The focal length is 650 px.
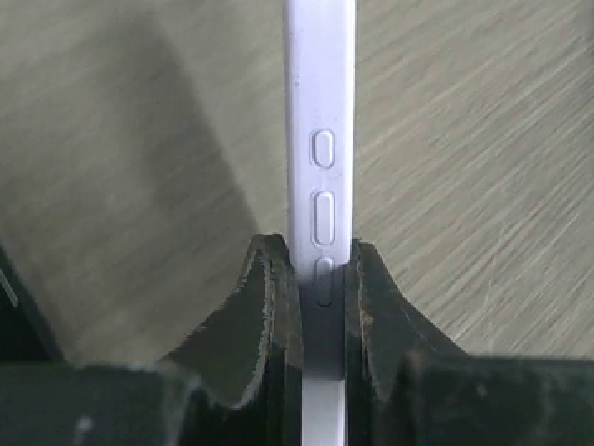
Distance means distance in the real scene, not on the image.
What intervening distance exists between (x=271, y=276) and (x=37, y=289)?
0.11m

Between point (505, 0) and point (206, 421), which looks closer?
point (206, 421)

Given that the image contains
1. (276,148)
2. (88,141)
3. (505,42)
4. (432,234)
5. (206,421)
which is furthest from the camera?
(505,42)

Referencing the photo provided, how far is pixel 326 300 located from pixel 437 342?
37 mm

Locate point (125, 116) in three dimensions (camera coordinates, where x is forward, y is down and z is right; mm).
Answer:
(214, -35, -56)

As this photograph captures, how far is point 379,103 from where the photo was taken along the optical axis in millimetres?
258

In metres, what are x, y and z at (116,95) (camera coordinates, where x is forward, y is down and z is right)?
(0.214, -0.042, -0.059)

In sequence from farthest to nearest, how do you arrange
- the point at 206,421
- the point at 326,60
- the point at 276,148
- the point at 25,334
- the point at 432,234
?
the point at 432,234 > the point at 276,148 > the point at 25,334 > the point at 326,60 > the point at 206,421

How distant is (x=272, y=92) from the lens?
0.24 meters

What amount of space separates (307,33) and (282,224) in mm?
134

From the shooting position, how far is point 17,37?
20.2cm

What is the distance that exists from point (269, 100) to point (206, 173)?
0.121 ft

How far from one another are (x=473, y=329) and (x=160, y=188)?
0.463ft

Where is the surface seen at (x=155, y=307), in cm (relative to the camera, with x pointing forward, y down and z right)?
(21.5, 2.7, -4.5)

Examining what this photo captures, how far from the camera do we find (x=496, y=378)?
34 millimetres

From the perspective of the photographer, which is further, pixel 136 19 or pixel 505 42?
pixel 505 42

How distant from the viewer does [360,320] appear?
0.10m

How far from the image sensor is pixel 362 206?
251 millimetres

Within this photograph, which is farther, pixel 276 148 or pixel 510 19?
pixel 510 19

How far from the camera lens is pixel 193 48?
8.89 inches

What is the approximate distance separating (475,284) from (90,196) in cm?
15.8

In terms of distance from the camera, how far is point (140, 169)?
0.21 metres

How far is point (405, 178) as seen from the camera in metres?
0.26
